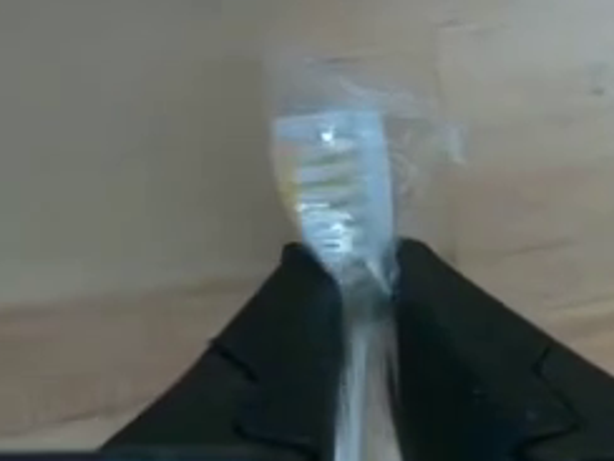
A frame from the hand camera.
- What's the distance to the point at (610,190) from the camera position? Give it in cm.
- Close to 11.4 centimeters.
- What is the distance between the camera and the point at (388,152)? Give it in cm.
- The camera is 11.1 centimeters from the point at (388,152).
- How far is the point at (522,182) from me, looking through this camera? Give it in cm.
- The depth is 11.3 centimeters.
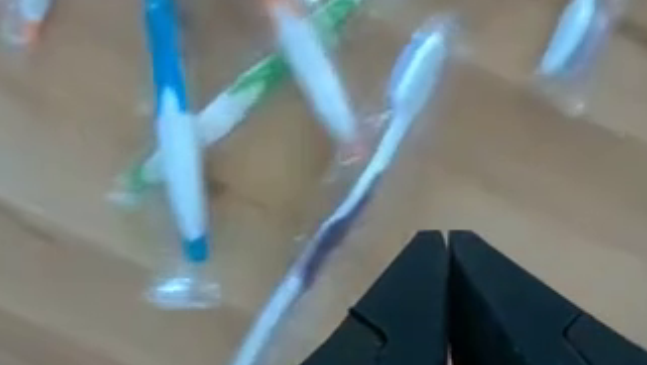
- What's the distance to the point at (516,301) from the camera position? Give it in cm.
- Close to 7.7 centimeters.
- What is the distance between the camera and the point at (283,363)? Give it in cm.
- The camera is 28.4 centimeters from the point at (283,363).
- How far is the point at (299,15) from me, looking through this camera? Give it in cm.
- The depth is 25.5 centimeters.
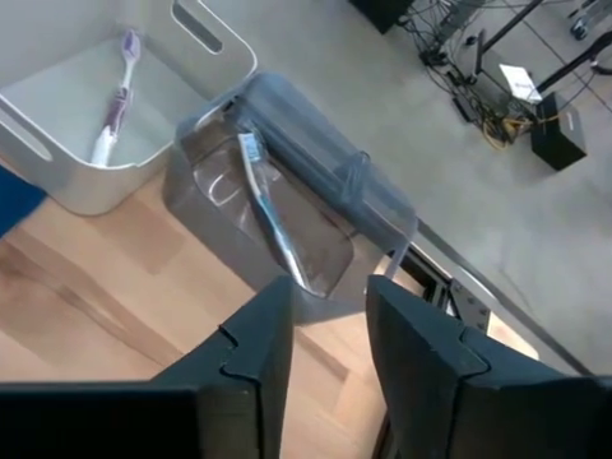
- What's the distance to the point at (228,339) from the camera position? Give it in cm.
- Close to 7.0 centimeters.
- What is the distance between the camera and the point at (421,163)? Give it in cm.
- The camera is 220.6 centimeters from the point at (421,163).
- How far is the point at (492,263) from me, looking through this camera? Give it in cm.
- The depth is 213.0 centimeters.
